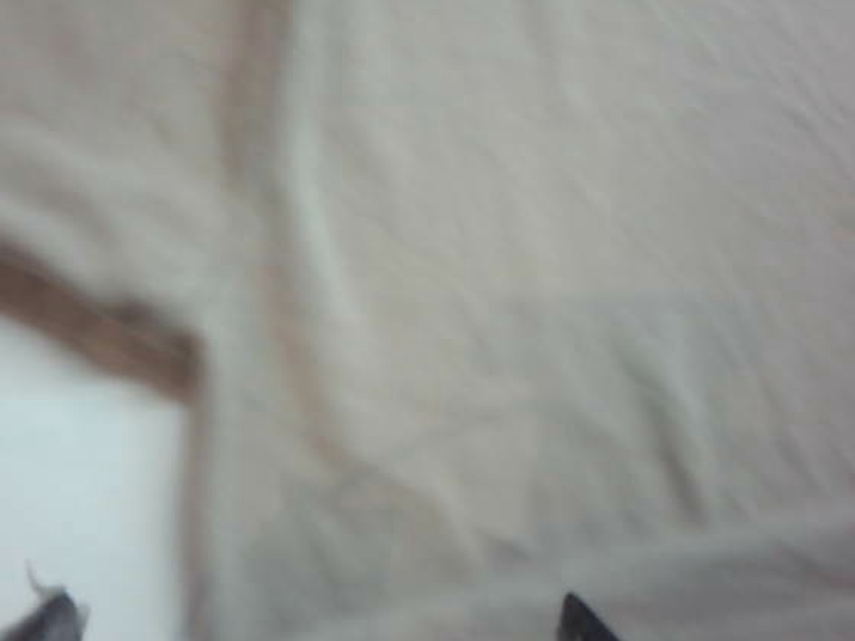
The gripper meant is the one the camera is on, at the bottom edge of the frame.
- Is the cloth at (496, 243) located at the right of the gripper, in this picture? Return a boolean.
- True
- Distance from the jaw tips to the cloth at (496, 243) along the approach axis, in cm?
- The cloth at (496, 243): 14.3 cm.
